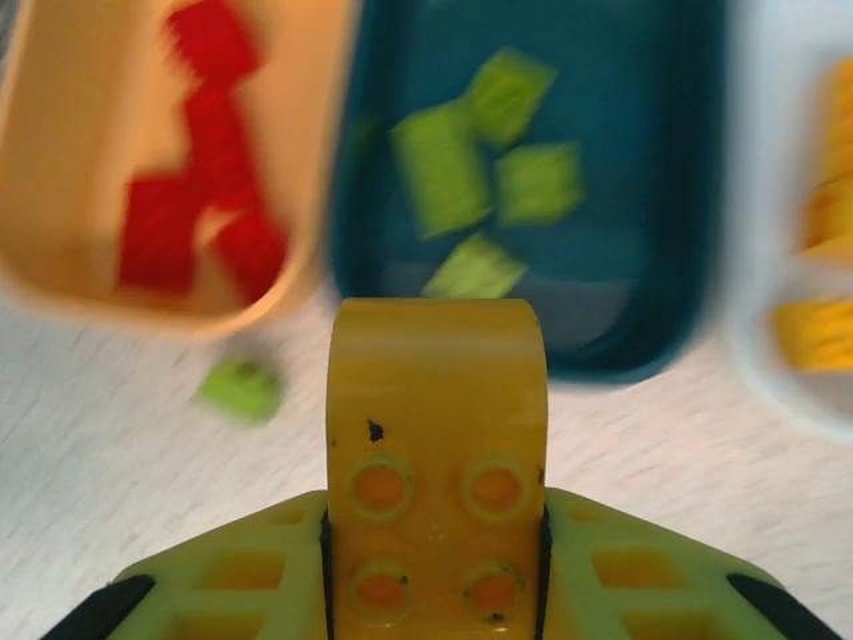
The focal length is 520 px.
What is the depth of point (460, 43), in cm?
29.5
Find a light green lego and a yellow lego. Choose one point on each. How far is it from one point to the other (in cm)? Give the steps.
Light green lego: at (508, 90), depth ≈ 26.8 cm
Yellow lego: at (436, 539), depth ≈ 7.3 cm
Difference across the image ≈ 15.7 cm
Depth difference = 26.8 - 7.3 = 19.5 cm
Distance = sqrt(difference across the image^2 + depth difference^2) = sqrt(15.7^2 + 19.5^2) = 25.0 cm
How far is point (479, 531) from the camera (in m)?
0.07
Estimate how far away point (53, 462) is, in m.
0.29
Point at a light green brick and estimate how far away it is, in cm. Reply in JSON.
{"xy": [477, 272], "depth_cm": 25.9}
